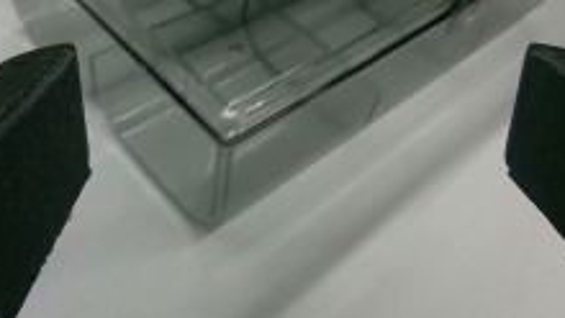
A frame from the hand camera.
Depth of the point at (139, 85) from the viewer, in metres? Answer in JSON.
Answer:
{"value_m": 0.140}
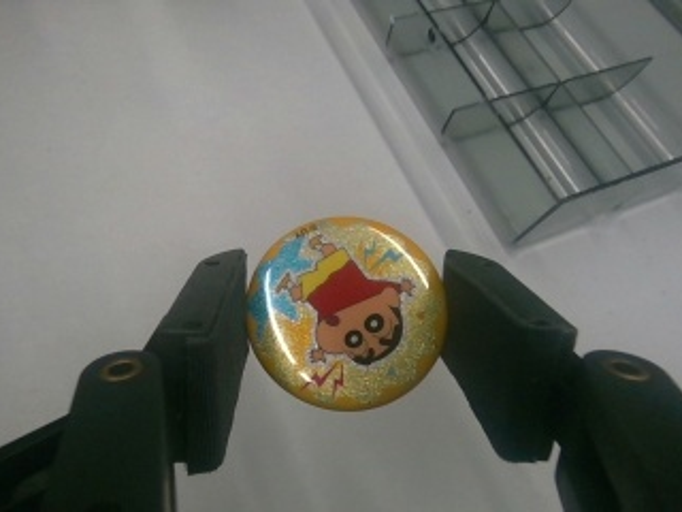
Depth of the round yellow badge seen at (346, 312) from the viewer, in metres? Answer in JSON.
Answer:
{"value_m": 0.085}
